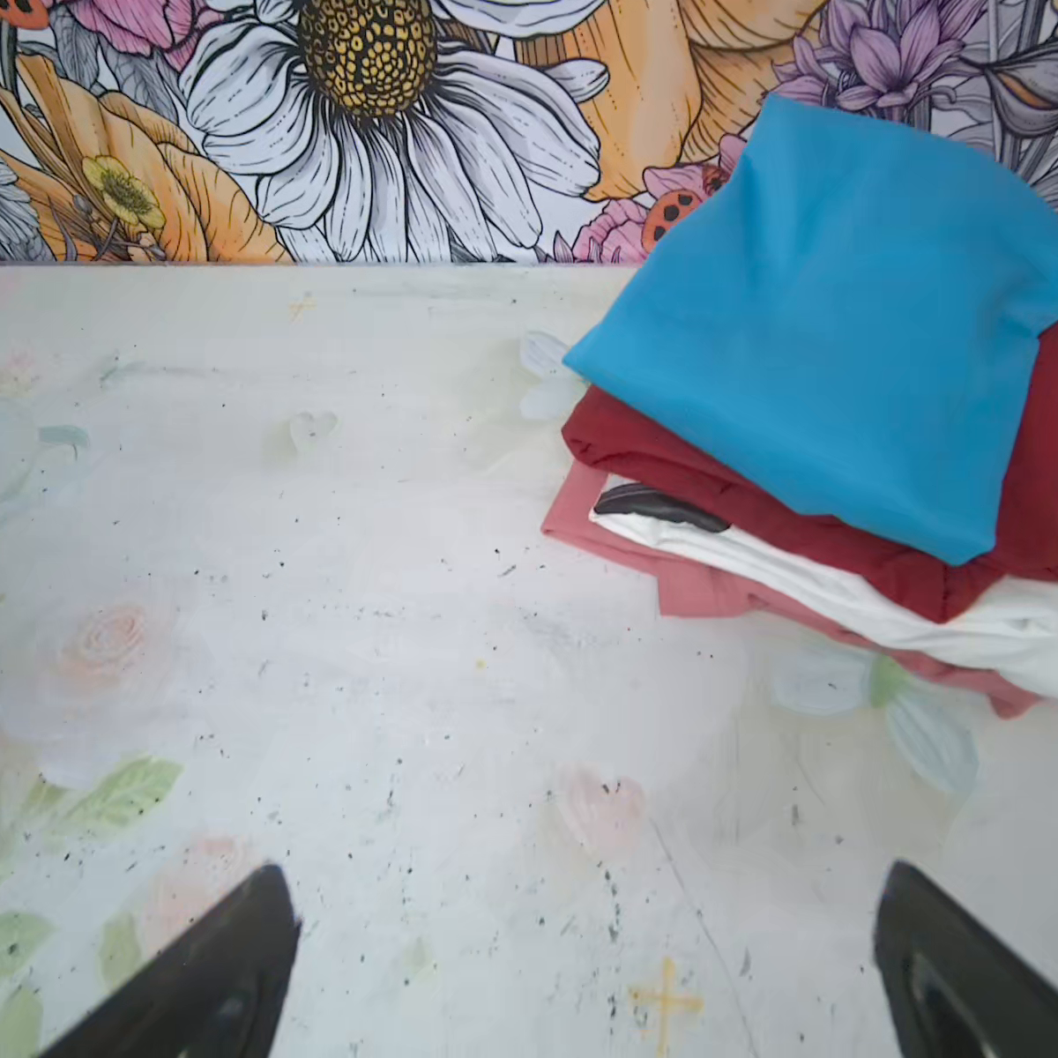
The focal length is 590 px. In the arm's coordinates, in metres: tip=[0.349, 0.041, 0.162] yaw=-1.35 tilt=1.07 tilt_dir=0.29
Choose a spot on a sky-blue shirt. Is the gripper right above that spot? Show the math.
Sky-blue shirt: at (843, 338)
Going straight down, the gripper lands at: (628, 950)
Gap right in the image ≈ 0.107 m
Gap up in the image ≈ 0.200 m
Image right, in the arm's axes = (cos(yaw), sin(yaw)) = (cos(-1.35), sin(-1.35)) = (0.219, -0.976)
Image up, in the arm's axes = (-sin(yaw), cos(yaw)) = (0.976, 0.219)
Move = gap right × image right + gap up × image up = 0.107 × (0.219, -0.976) + 0.200 × (0.976, 0.219) = (0.219, -0.061) m
New position = tip + move = (0.349, 0.041) + (0.219, -0.061) = (0.568, -0.020) m
Length of the move = √(0.219² + (-0.061)²) = 0.227 m
Lined up (within 0.02 m)? 0.227 ≥ 0.02, so no
